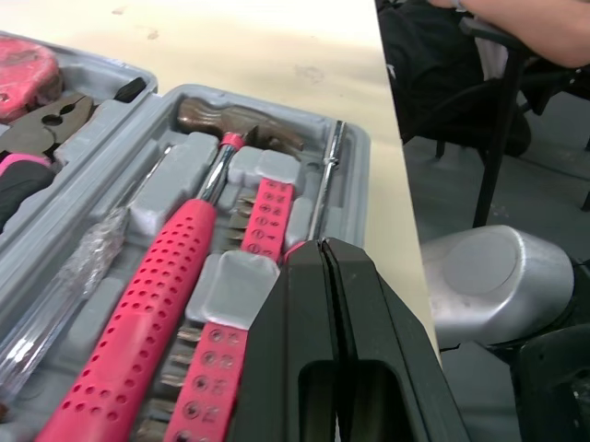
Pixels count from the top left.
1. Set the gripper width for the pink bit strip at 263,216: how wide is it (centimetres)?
Approximately 1.7 centimetres
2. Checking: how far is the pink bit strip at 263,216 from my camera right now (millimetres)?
Approximately 156 millimetres
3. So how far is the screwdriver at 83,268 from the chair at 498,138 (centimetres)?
Approximately 87.8 centimetres
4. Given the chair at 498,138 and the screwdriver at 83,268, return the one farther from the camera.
The chair
